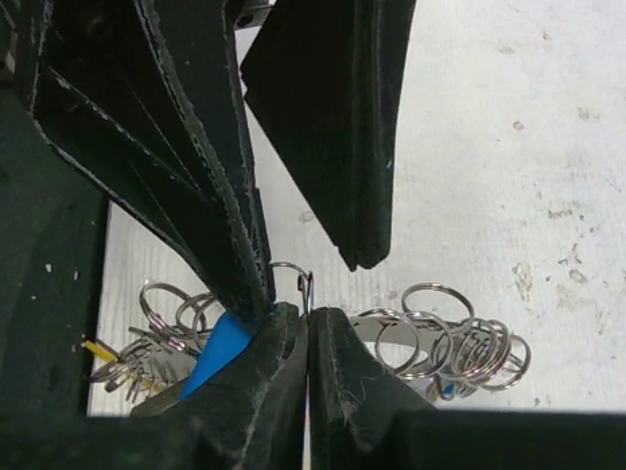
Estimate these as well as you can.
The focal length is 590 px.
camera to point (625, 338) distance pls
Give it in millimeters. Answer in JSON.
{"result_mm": 314}
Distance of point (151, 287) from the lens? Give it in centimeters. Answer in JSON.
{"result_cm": 30.3}
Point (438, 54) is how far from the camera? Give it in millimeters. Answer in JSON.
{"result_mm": 378}
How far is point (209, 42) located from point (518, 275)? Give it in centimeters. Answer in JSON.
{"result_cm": 25.6}
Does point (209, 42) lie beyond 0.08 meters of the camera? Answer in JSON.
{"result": true}
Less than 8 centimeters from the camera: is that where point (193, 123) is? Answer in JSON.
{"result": false}
